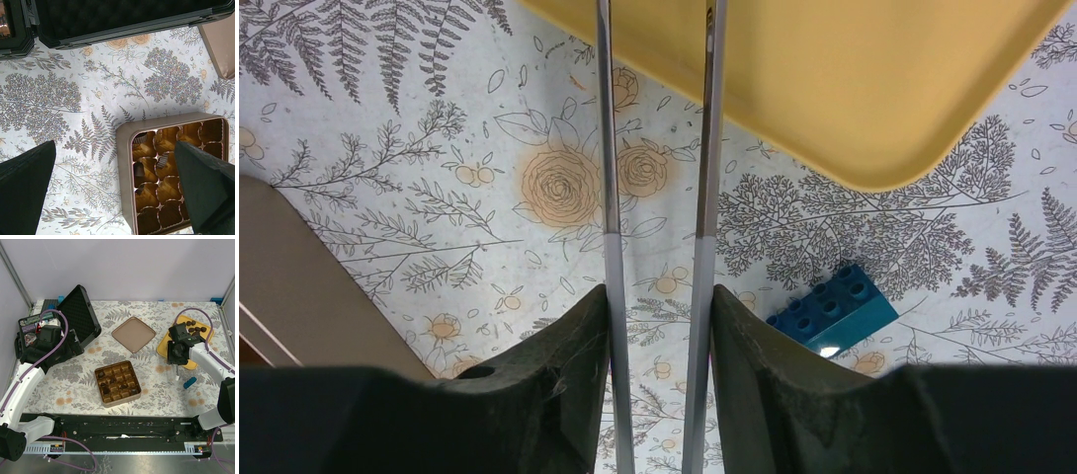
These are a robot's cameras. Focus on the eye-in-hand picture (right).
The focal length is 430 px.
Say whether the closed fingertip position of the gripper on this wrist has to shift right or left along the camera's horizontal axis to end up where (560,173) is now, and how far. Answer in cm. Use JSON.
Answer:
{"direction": "left", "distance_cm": 5.0}

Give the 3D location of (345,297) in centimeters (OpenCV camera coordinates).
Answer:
(-17.3, 3.0, 23.0)

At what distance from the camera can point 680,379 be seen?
271mm

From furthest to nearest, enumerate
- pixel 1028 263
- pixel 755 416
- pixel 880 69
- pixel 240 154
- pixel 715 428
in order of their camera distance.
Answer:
pixel 715 428
pixel 1028 263
pixel 240 154
pixel 880 69
pixel 755 416

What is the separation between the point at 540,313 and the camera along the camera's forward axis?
0.249 metres

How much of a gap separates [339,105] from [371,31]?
4.0 cm

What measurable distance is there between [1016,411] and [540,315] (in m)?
0.241

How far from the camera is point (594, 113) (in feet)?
0.655

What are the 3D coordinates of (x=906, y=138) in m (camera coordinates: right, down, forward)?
(0.116, -0.049, 0.201)

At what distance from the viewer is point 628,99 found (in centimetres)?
19.7

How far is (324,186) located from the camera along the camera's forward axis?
21.5 cm

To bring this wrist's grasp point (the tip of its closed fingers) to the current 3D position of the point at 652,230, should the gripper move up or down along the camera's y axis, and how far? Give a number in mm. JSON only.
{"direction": "up", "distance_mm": 25}

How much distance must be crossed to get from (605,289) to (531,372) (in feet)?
0.209

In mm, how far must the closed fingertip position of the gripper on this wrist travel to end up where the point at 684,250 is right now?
84

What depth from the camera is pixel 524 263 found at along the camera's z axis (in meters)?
0.234

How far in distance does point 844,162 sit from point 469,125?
0.590 feet

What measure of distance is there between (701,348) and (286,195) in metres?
0.229

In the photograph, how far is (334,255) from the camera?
23.2cm

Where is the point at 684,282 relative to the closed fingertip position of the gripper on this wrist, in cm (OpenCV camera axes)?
(1.4, 0.5, 9.1)

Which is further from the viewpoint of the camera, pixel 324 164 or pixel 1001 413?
pixel 324 164

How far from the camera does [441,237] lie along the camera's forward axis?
0.746ft

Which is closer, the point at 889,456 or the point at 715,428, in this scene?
the point at 889,456

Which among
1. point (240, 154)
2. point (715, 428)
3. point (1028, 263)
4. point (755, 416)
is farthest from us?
point (715, 428)

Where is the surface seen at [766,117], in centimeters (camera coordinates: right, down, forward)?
(4.8, -5.7, 19.5)

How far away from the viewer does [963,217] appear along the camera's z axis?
22.3cm

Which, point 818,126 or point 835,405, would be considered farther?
point 818,126
